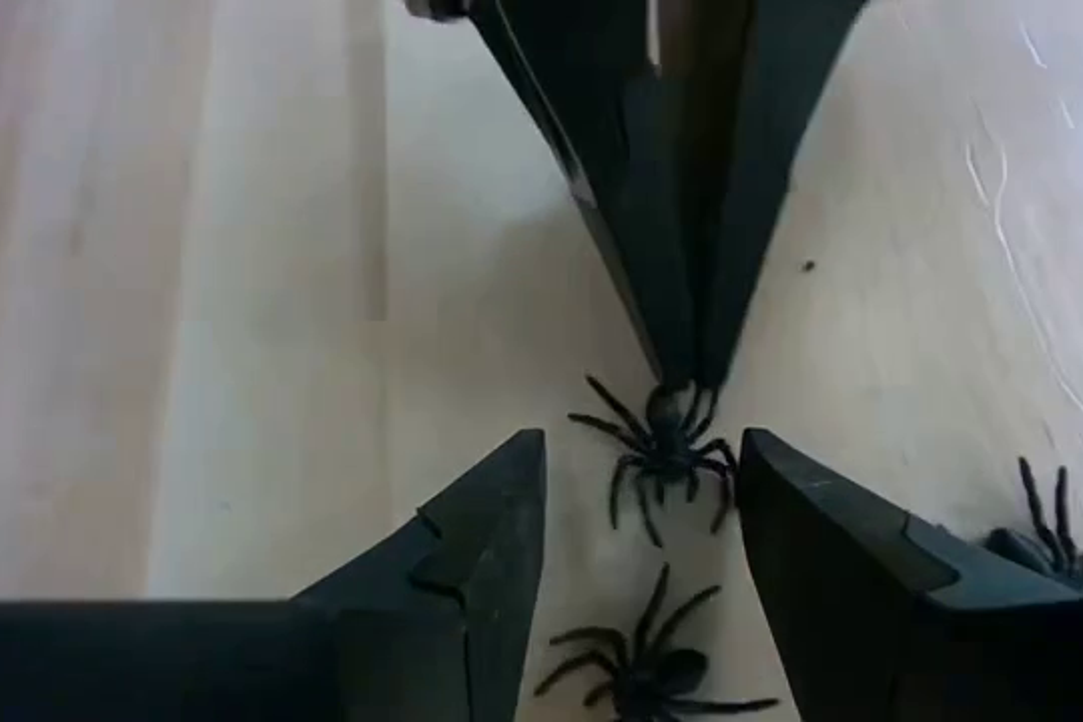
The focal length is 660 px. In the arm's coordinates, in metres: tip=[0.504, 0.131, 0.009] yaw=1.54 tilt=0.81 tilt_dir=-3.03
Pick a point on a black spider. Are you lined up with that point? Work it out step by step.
Black spider: pixel (658, 674)
Spot straight below the gripper: (659, 479)
Error right in the image: about -0.001 m
Error up in the image: about -0.032 m
Image right, in the arm's axes = (cos(yaw), sin(yaw)) = (cos(1.54), sin(1.54)) = (0.031, 1.000)
Image up, in the arm's axes = (-sin(yaw), cos(yaw)) = (-1.000, 0.031)
Move = error right * image right + error up * image up = -0.001 * (0.031, 1.000) + (-0.032) * (-1.000, 0.031) = (0.032, -0.002) m
Goal = tip + move = (0.504, 0.131) + (0.032, -0.002) = (0.536, 0.129) m
Length of the move = sqrt(0.032^2 + (-0.002)^2) = 0.032 m
Lined up (within 0.02 m)? 0.032 >= 0.02, so no
